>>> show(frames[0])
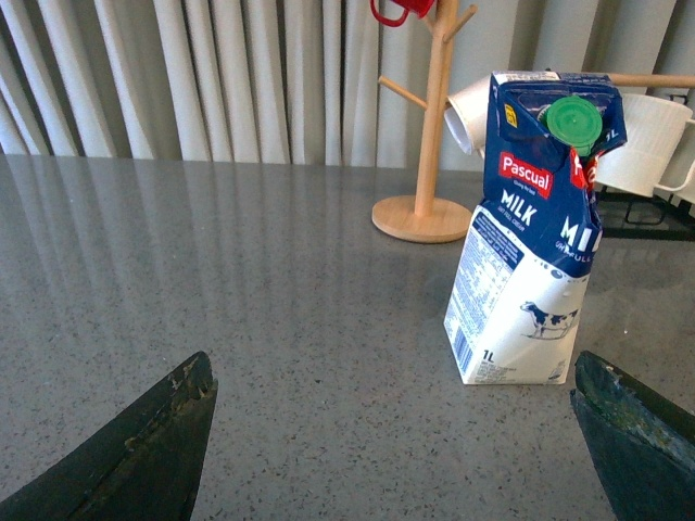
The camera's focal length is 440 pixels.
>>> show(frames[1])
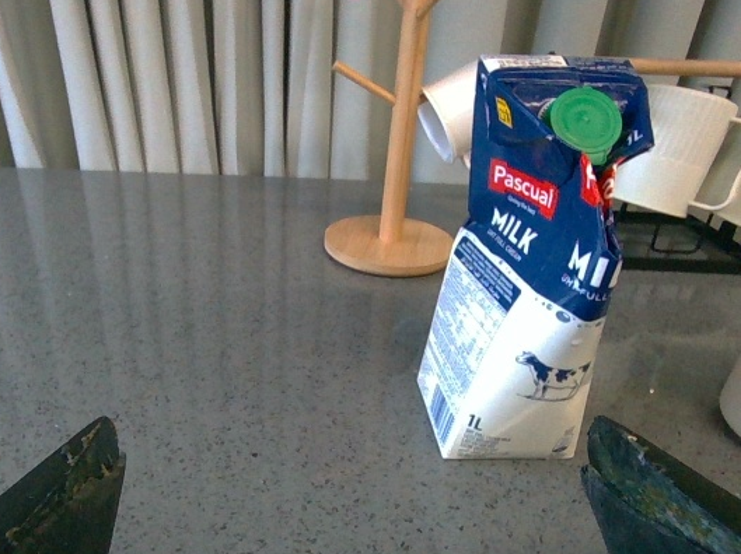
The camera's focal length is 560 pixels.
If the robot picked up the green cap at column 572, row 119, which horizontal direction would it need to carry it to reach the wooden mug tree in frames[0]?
left
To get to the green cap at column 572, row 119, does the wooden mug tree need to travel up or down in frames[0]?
up
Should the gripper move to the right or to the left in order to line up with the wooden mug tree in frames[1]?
right
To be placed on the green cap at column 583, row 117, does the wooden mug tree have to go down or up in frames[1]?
up
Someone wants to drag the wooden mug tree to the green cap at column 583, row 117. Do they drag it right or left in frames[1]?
right
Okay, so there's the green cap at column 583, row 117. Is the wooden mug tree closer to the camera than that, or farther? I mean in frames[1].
farther
